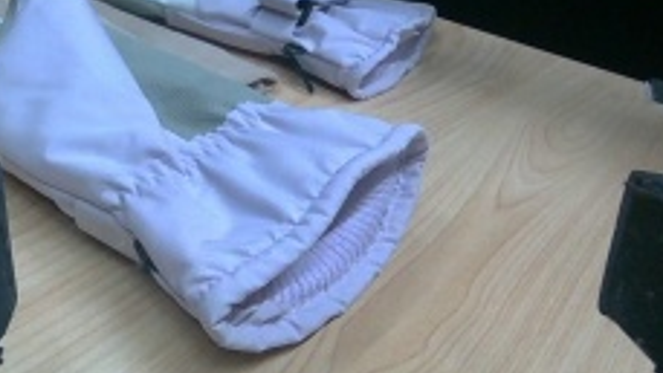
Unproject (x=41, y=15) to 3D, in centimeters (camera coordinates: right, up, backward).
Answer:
(-10.6, 6.3, -21.7)

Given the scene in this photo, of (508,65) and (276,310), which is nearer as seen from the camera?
(276,310)

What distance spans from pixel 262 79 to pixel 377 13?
7.9 cm

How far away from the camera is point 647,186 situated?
0.090 m

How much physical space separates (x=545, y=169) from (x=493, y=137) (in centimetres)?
3.1

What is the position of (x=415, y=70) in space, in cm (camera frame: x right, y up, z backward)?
(4.9, 7.0, -38.9)

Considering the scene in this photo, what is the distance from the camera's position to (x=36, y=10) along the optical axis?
0.219m

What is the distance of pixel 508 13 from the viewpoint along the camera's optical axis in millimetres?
597

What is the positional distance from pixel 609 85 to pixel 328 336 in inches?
12.46

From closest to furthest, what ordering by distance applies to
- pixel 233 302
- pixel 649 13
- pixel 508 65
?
pixel 233 302
pixel 508 65
pixel 649 13

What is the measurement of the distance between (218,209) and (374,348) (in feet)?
0.196

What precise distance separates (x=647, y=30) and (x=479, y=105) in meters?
0.268

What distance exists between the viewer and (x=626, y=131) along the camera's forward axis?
1.188ft

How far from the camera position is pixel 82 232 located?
200 millimetres

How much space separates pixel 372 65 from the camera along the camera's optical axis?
0.331 metres

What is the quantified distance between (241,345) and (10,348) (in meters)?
0.060

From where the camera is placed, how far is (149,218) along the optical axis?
0.549 feet

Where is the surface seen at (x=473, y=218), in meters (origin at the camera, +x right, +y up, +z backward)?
(0.054, -0.012, -0.256)

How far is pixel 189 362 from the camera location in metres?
0.164

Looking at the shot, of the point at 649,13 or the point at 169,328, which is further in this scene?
the point at 649,13

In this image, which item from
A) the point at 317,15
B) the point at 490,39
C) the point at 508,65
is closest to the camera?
the point at 317,15

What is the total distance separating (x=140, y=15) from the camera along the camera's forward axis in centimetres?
37.5
